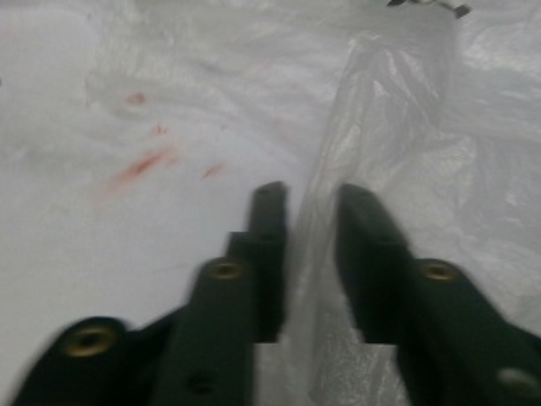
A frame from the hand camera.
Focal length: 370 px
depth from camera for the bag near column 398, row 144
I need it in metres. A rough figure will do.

about 0.14 m

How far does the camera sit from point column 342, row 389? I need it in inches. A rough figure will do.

about 3 in

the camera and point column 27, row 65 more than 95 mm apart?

yes

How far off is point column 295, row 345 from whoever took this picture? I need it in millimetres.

about 94 mm

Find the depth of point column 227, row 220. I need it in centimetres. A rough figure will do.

about 14 cm

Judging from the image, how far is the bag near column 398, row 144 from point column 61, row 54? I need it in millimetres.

about 189 mm

